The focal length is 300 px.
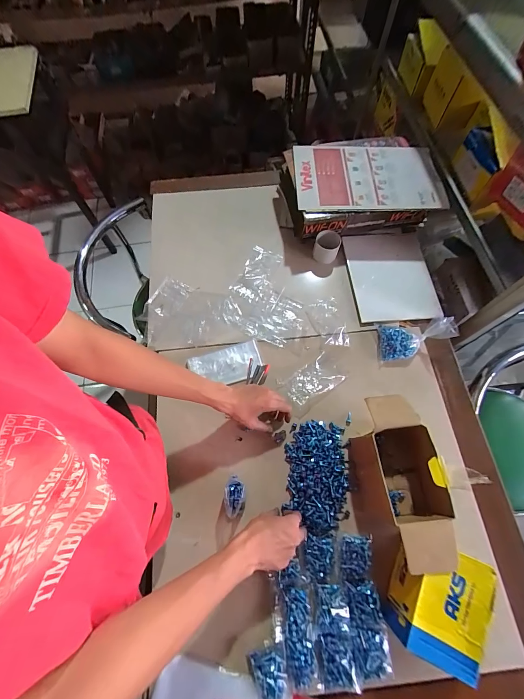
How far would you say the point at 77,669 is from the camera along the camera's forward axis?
26.2 cm

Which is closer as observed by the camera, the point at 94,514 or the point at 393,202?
the point at 94,514

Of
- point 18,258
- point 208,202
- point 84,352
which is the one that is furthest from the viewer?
point 208,202

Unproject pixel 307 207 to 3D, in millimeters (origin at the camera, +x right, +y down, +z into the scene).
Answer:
(104, -325, 687)

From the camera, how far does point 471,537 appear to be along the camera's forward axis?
553 mm

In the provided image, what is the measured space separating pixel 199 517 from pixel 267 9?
2154mm

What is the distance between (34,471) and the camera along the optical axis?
22.6 cm

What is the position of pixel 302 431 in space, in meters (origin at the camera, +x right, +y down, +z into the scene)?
(0.081, 0.164, 0.601)

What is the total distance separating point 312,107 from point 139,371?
2214 millimetres

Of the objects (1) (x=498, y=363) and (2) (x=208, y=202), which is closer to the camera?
(1) (x=498, y=363)

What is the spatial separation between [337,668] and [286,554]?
0.202m

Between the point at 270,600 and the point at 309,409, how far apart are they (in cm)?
33.0

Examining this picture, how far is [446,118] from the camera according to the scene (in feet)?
2.747

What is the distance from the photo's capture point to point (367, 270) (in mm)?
747

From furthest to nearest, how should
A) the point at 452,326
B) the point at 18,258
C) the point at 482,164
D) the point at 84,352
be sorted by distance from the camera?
the point at 482,164
the point at 452,326
the point at 84,352
the point at 18,258

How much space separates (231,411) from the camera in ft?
1.732

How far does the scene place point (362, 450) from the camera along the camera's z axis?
560mm

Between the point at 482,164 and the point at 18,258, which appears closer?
the point at 18,258

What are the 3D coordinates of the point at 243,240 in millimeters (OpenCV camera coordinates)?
(-61, -359, 988)

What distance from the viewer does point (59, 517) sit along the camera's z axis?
10.00 inches

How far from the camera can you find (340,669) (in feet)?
1.510

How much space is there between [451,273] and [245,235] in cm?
61.8

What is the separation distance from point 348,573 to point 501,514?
0.312 meters
